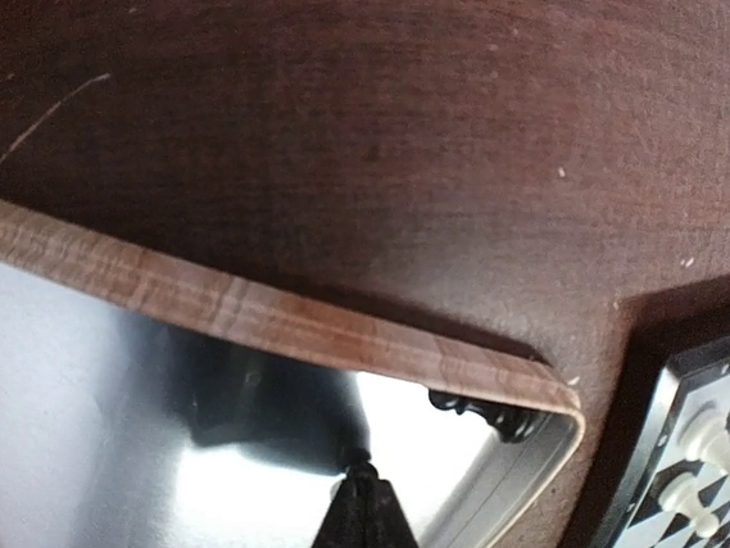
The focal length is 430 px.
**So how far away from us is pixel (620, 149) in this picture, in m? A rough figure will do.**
I'd say 0.08 m.

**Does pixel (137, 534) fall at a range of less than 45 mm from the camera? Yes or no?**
no

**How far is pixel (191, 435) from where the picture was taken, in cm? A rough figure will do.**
9 cm from the camera.

